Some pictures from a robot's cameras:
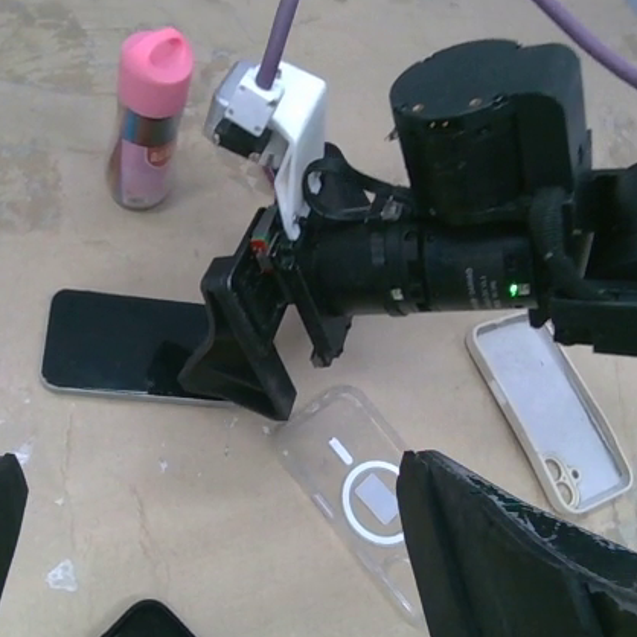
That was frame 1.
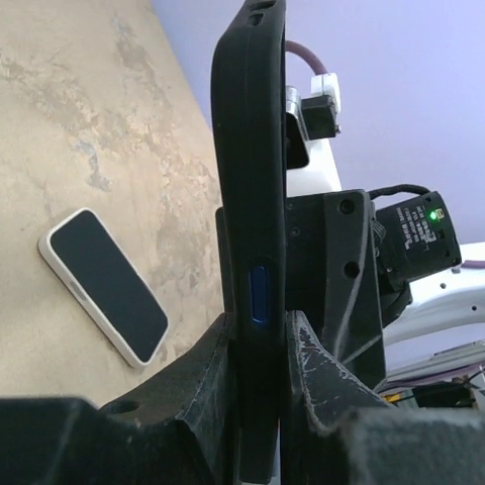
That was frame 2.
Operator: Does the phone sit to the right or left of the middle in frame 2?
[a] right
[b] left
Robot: b
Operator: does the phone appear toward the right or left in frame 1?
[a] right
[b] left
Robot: b
